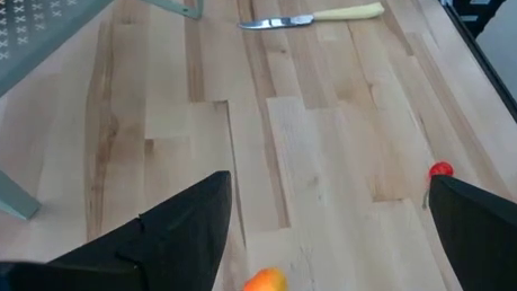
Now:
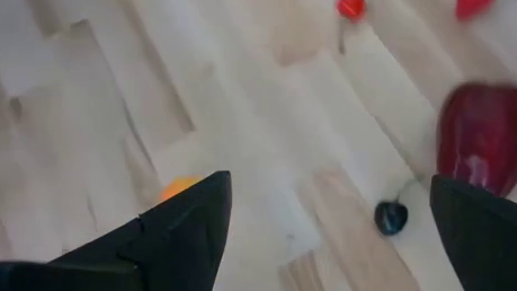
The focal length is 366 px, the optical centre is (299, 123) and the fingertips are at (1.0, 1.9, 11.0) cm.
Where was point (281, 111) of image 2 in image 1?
[364, 238]
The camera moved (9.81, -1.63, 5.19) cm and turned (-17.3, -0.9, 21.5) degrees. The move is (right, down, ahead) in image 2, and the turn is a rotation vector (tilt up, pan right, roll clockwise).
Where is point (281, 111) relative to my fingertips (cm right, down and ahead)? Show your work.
In image 1: (364, 238)
Lens distortion: small
Without the rotation = (364, 238) rotated by (17.3, 0.9, -21.5) degrees = (384, 95)
Parallax in x = 384 - 281 = 103 px
Pixels from centre = 384 - 299 = 85 px
Depth = (focal length * move right - pixels from centre * move ahead) / parallax = (366 * 9.81 - 85 * 5.19) / 103 = (3590.46 - 441.15) / 103 = 3149.31 / 103 = 30.6 cm
Right of the camera = (x - centre x) * depth / focal length = (281 - 299) * 30.6 / 366 = -1.5 cm
Down from the camera = (y - centre y) * depth / focal length = (111 - 123) * 30.6 / 366 = -1.0 cm
From the fingertips = (right, down, depth) - fingertips = (-1.5, -1.0, 30.6) - (1.0, 1.9, 11.0) = (-2.5, -2.9, 19.6) cm
Is that point where the fingertips would close? no
